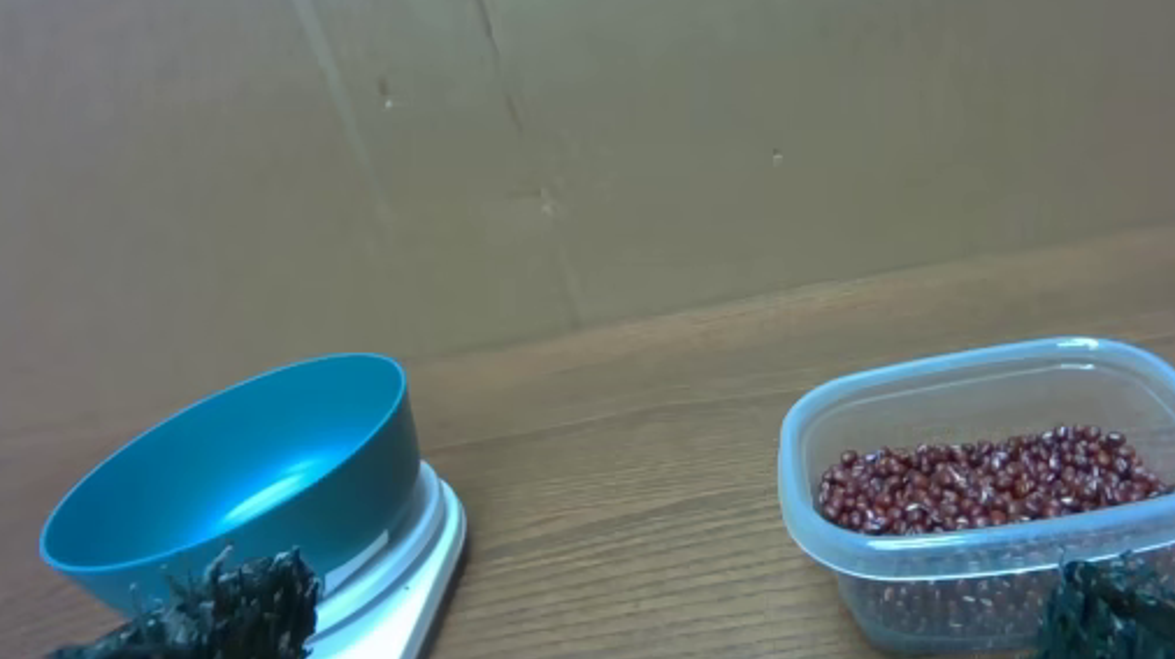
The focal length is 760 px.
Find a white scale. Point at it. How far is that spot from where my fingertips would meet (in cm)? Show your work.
Where the fingertips would meet: at (681, 598), depth ≈ 9.5 cm
White scale: at (388, 588), depth ≈ 35.7 cm
Forward = object depth - fingertip depth = 35.7 - 9.5 = 26.2 cm
Right of the fingertips ≈ -14.0 cm
Down from the fingertips ≈ 9.2 cm
Distance = √(forward² + right² + down²) = √(26.2² + (-14.0)² + 9.2²) = 31.1 cm
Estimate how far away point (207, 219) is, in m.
0.644
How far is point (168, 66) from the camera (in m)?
0.594
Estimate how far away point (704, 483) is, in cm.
41.9
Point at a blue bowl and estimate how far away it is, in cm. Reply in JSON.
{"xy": [275, 472], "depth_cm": 43.4}
